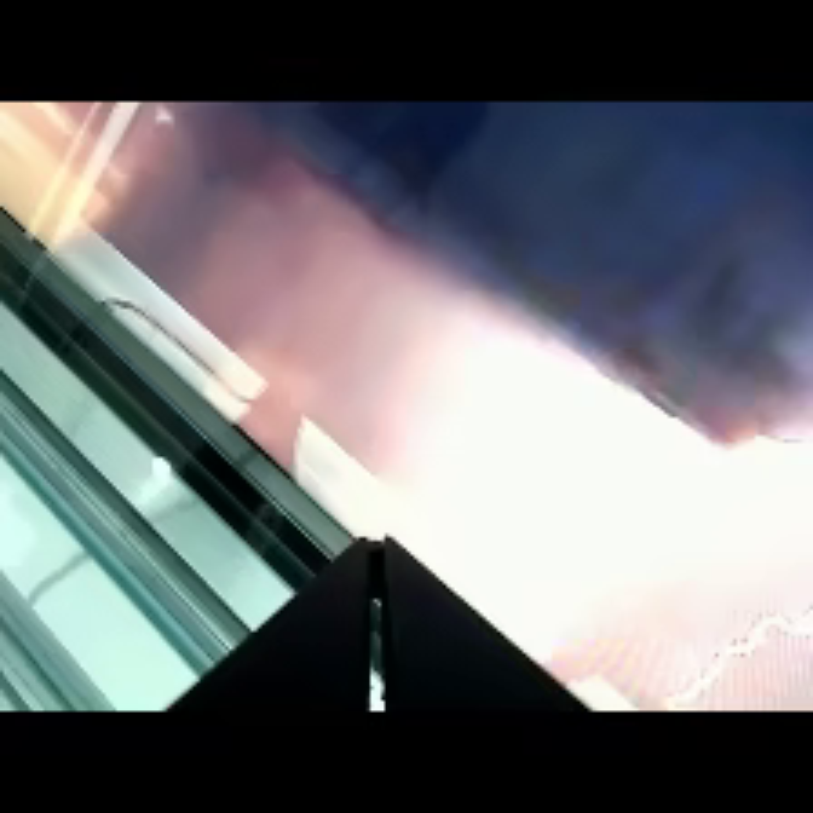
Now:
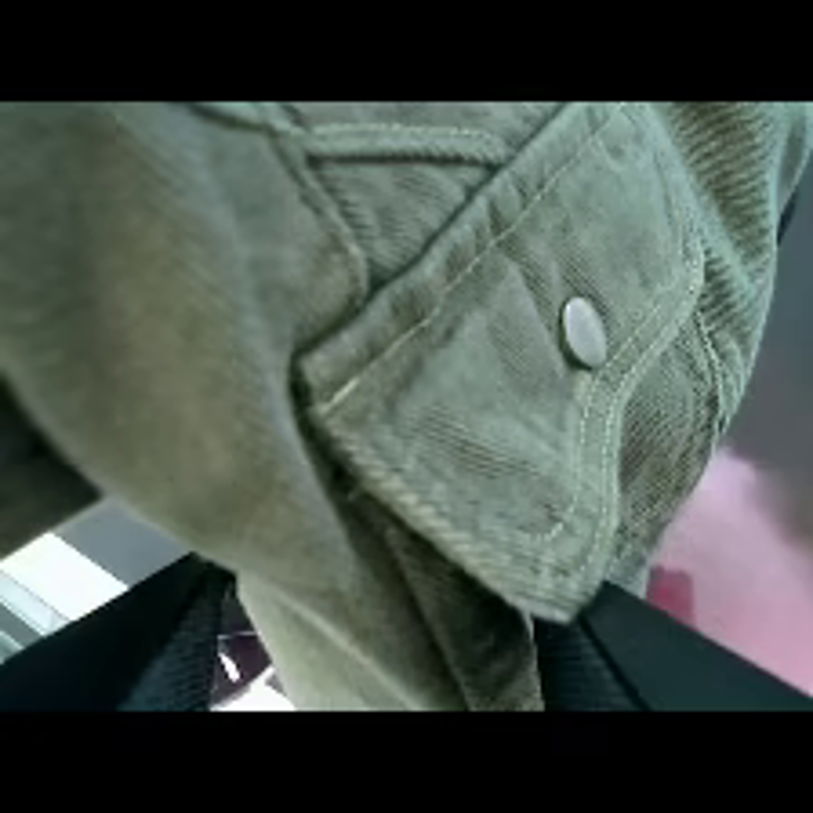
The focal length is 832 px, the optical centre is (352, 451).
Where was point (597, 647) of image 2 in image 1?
on the gripper
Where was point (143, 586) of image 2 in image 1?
on the gripper
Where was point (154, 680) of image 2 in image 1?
on the gripper
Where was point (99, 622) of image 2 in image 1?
on the gripper
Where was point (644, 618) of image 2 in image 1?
on the gripper
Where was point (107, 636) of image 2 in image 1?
on the gripper
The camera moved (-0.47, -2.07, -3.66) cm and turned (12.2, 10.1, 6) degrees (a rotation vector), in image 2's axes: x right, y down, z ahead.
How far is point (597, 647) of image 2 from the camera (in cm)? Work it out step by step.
Match in image 1: it moves with the camera, so can't triangulate
Depth ≈ 12.1 cm
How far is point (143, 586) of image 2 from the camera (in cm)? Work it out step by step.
Match in image 1: it moves with the camera, so can't triangulate
Depth ≈ 13.7 cm
